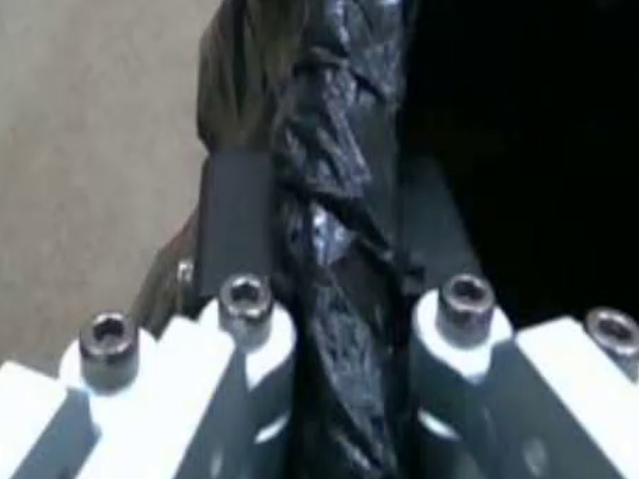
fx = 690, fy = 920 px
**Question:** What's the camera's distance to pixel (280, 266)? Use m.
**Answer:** roughly 0.100 meters

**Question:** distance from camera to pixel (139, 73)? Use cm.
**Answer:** roughly 63.6 centimeters

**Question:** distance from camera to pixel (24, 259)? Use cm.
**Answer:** roughly 51.5 centimeters

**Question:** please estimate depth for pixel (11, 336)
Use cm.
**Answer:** roughly 48.4 centimeters

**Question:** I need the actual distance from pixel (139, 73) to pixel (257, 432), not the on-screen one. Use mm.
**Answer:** roughly 585 millimeters

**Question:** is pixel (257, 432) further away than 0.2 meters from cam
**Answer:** no

